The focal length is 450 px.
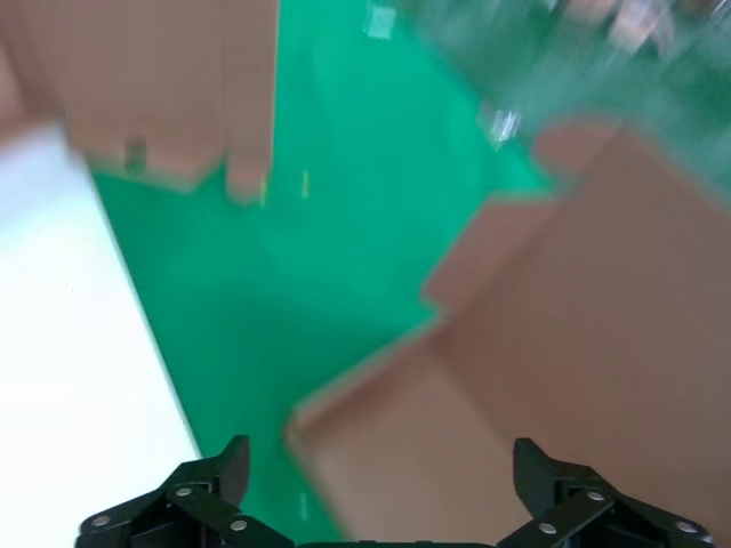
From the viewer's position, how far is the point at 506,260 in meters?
0.339

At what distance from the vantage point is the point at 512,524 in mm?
355

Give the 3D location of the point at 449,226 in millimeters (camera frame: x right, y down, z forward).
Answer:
(92, -56, 506)

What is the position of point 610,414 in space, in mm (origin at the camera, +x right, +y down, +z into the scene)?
(174, 99, 317)

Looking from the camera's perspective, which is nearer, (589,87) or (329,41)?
(329,41)

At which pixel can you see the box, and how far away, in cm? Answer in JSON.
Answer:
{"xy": [548, 378], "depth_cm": 34.6}

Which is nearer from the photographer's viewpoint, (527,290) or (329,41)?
(527,290)

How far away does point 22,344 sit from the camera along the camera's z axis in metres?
0.337

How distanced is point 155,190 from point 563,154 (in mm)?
369

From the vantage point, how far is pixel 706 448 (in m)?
0.278

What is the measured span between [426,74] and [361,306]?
0.408 m

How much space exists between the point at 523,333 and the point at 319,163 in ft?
0.967

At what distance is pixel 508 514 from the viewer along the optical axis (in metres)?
0.358

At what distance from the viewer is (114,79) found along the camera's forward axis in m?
0.408

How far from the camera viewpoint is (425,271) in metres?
0.466

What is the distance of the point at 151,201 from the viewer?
1.416ft

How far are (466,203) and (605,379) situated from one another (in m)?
0.276
